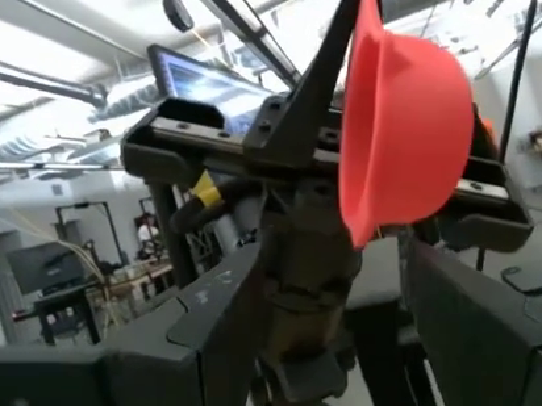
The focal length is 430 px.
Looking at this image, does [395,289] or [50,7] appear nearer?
[395,289]

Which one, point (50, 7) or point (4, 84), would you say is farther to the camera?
point (4, 84)

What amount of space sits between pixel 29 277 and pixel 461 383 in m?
4.50

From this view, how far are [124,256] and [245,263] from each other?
5.51 m

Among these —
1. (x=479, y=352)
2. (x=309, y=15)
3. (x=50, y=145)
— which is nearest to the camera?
(x=479, y=352)

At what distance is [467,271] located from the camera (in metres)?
0.09

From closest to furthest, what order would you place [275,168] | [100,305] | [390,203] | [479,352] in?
1. [479,352]
2. [390,203]
3. [275,168]
4. [100,305]

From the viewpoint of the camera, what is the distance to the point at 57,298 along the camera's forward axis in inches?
157.81

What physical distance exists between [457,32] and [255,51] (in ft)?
8.75

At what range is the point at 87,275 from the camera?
431.5 cm

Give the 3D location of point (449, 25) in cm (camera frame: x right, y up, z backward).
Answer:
(199.1, 198.3, -458.7)

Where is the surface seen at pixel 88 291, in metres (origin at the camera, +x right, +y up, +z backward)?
(-1.763, -0.855, -4.245)

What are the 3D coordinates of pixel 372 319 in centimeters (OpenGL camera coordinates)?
(17.9, -20.5, -73.9)

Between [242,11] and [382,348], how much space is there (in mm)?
2352

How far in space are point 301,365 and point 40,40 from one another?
4.22 meters

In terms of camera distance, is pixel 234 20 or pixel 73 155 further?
pixel 73 155

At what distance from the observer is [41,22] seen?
3.47 meters

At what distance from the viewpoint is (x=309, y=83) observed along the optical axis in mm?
155

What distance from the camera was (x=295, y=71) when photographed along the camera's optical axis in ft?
12.96

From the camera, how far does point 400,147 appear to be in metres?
0.10

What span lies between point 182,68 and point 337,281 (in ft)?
2.33

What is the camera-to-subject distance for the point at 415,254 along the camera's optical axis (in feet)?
0.33

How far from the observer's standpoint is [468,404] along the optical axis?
0.07m
